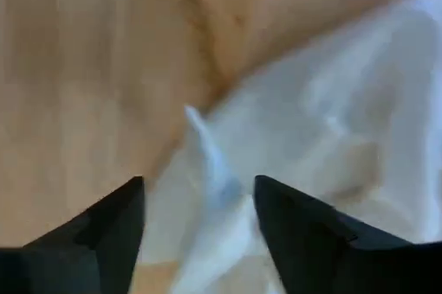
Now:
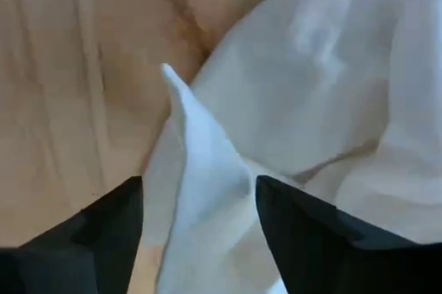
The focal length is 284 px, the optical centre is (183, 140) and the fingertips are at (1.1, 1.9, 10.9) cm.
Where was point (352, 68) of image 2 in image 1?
[353, 132]
